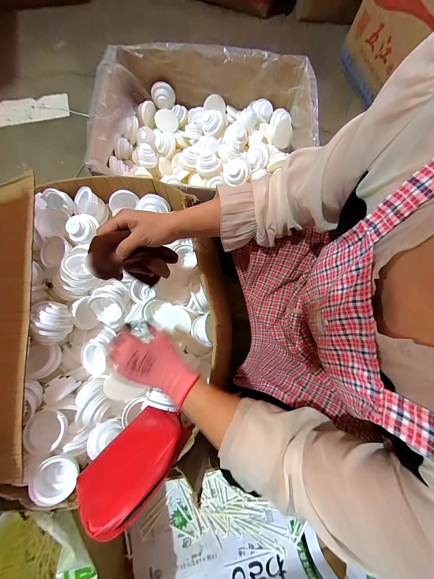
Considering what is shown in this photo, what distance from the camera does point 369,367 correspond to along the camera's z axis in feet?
0.685

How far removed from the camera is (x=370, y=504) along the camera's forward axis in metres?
0.181

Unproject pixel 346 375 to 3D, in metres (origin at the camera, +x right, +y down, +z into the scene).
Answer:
(0.145, 0.095, 0.239)

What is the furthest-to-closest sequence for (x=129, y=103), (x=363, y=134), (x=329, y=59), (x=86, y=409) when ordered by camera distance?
1. (x=329, y=59)
2. (x=129, y=103)
3. (x=86, y=409)
4. (x=363, y=134)

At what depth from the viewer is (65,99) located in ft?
3.023

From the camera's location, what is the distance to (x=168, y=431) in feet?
1.308

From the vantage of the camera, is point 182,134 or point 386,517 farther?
point 182,134

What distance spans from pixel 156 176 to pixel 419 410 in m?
0.848

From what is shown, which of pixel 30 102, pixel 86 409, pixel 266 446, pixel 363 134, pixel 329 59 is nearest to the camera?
pixel 363 134

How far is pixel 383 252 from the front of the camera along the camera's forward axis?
0.672 ft

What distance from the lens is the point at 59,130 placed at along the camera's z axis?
94.4 cm

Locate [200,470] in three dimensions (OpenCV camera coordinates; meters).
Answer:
(-0.035, 0.374, 0.445)

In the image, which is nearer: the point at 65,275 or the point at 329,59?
the point at 65,275

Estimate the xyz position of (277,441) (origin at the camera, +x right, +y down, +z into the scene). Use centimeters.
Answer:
(7.9, 20.1, 28.4)

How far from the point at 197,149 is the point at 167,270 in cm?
53.1

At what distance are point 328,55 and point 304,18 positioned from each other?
0.694 ft

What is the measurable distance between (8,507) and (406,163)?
2.509ft

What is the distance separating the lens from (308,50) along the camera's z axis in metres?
1.185

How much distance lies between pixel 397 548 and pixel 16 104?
160.1 centimetres

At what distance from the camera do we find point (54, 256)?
0.481m

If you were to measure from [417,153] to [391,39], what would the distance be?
125.2cm

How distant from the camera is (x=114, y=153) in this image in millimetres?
655
